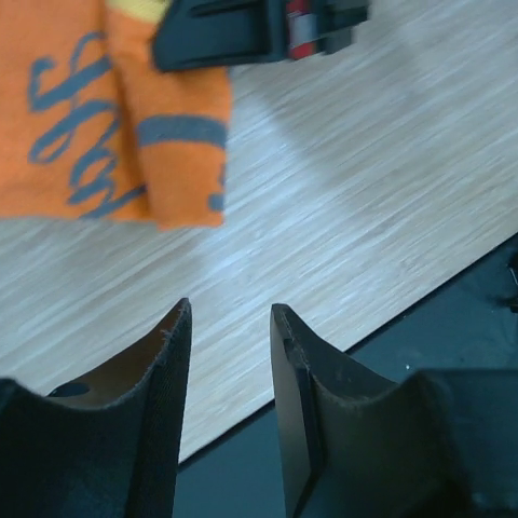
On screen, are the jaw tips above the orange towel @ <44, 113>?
No.
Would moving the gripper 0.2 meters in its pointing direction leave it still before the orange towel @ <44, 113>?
No.
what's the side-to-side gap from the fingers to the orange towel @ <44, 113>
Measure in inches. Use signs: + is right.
-3.9
